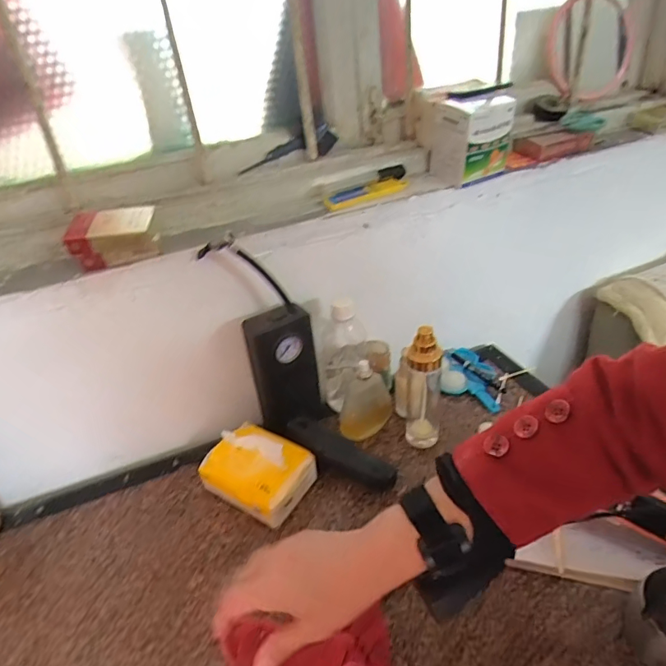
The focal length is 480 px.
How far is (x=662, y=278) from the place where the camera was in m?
0.810

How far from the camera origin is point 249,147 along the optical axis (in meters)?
0.675

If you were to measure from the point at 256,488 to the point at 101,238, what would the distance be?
12.78 inches

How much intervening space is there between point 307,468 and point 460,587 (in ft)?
0.807

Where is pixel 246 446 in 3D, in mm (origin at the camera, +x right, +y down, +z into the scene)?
(-104, 136, 581)

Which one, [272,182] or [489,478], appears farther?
[272,182]

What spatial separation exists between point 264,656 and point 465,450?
0.726ft

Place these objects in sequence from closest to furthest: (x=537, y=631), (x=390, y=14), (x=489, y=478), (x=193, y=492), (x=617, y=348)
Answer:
(x=489, y=478)
(x=537, y=631)
(x=193, y=492)
(x=390, y=14)
(x=617, y=348)

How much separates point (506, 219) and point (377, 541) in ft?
1.901

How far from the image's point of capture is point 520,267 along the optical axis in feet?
2.938

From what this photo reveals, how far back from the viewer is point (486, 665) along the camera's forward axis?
1.401 ft

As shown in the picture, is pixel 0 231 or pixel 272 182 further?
pixel 272 182

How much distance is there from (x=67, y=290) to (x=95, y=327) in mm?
63

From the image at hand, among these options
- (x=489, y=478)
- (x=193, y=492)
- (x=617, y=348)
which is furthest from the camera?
(x=617, y=348)

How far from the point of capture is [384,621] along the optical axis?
18.17 inches

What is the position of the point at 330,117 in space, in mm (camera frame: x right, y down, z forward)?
(-3, -311, 702)

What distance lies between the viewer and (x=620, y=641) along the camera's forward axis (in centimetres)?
43.1

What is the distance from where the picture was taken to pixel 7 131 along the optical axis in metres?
0.576

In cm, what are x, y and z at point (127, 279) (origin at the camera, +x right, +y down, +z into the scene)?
(-24.0, -6.2, 56.7)

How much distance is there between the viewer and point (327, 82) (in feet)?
2.231

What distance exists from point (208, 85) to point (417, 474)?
657 millimetres

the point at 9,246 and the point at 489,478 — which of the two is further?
the point at 9,246

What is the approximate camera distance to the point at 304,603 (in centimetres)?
36.5
